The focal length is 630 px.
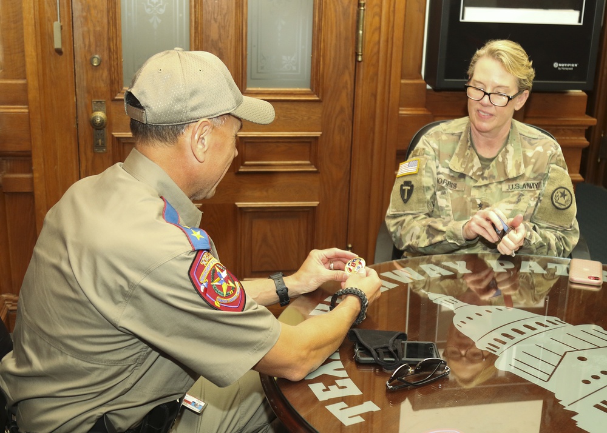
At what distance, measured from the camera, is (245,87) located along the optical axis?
313cm

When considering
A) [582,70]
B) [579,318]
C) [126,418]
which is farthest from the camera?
[582,70]

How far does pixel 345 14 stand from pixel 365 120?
0.53m

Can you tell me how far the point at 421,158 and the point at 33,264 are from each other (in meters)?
1.55

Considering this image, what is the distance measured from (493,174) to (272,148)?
47.5 inches

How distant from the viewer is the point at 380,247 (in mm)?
2414

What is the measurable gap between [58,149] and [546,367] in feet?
7.98

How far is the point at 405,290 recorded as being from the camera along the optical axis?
1.75 m

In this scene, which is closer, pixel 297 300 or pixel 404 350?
pixel 404 350

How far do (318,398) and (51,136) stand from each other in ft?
7.37

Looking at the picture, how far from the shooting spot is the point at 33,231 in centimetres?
306

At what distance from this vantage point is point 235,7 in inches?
119

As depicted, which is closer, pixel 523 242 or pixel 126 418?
pixel 126 418

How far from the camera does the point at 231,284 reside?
1231 mm

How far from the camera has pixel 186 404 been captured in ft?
4.83

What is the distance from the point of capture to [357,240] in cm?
338

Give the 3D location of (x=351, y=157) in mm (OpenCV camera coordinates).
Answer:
(250, -306, 3281)

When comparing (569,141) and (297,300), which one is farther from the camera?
(569,141)

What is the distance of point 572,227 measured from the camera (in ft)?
7.64

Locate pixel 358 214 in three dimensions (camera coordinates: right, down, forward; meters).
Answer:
(0.29, -0.01, 3.35)

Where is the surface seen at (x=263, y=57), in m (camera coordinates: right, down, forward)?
(-0.20, -0.78, 3.12)

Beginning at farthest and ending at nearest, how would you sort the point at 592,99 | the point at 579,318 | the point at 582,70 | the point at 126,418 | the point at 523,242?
the point at 592,99
the point at 582,70
the point at 523,242
the point at 579,318
the point at 126,418

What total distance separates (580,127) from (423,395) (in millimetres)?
2601
